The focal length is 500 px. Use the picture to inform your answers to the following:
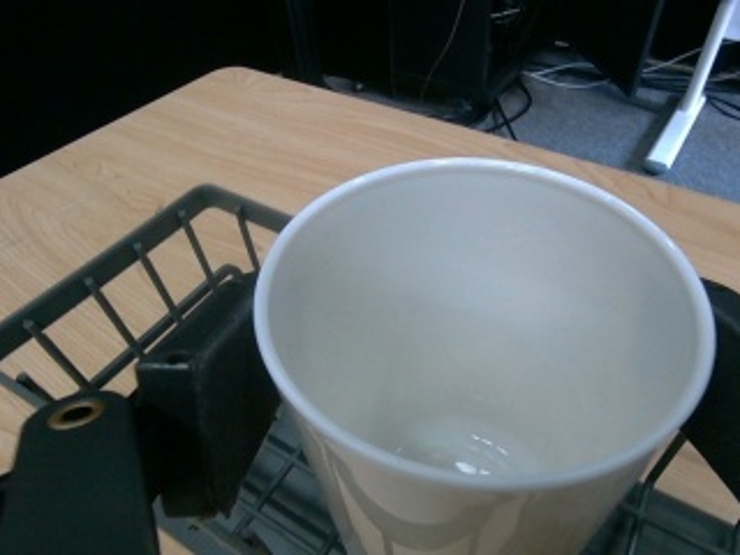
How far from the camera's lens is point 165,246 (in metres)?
0.34

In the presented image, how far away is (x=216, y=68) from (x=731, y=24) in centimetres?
141.5

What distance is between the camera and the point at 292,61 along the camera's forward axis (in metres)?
1.40

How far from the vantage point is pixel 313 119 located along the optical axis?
1.448ft

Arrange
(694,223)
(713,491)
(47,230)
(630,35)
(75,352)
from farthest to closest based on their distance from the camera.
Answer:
(630,35) > (47,230) > (694,223) > (75,352) > (713,491)

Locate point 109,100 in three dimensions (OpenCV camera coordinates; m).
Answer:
(-0.531, -0.364, 1.080)

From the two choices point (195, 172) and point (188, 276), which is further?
point (195, 172)

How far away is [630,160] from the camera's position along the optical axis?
135.6cm

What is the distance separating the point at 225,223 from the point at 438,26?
45.53 inches

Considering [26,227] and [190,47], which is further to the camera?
[190,47]

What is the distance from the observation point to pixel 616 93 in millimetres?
1627

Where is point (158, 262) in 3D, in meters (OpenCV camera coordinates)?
(-0.131, -0.009, 0.327)

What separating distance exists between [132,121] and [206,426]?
18.30 inches

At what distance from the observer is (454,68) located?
4.517ft

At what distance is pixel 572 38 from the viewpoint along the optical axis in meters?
1.68

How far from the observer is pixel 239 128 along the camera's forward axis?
1.443ft

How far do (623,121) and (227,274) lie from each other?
160.9 centimetres
